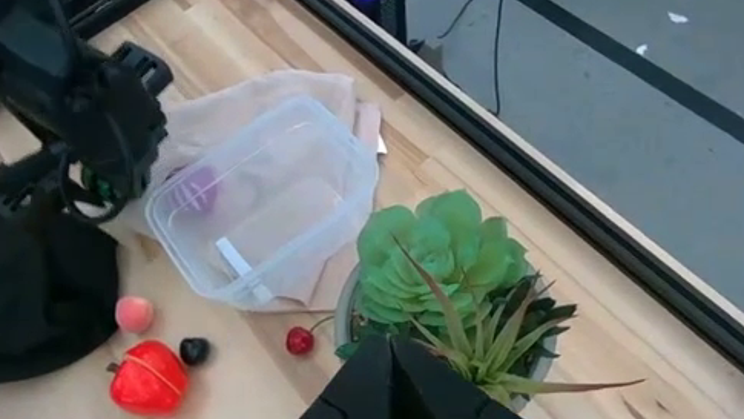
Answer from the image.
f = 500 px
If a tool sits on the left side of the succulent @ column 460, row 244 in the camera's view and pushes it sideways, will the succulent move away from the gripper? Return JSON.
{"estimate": "yes"}
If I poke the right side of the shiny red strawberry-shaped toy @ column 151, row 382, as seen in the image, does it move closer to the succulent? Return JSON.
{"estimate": "no"}
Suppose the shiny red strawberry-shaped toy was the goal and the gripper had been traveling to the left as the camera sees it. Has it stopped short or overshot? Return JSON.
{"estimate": "stopped short"}
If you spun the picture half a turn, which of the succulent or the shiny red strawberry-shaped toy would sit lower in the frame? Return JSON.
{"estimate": "the succulent"}
